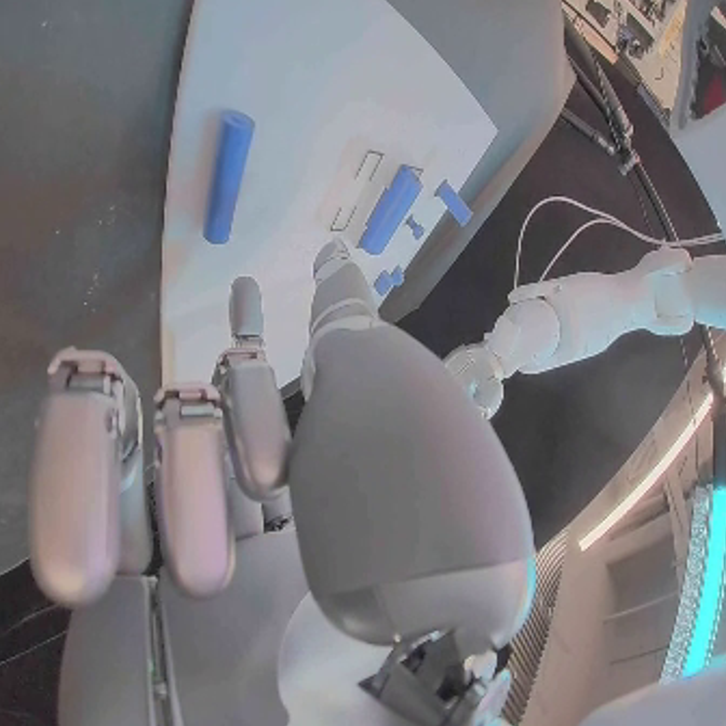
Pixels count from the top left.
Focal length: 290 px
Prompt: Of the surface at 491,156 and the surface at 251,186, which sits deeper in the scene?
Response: surface at 491,156

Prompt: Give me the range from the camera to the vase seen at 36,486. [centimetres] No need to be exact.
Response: No vase visible.

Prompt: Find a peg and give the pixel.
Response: 227,176

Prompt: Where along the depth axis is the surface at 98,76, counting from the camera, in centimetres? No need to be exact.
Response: 5

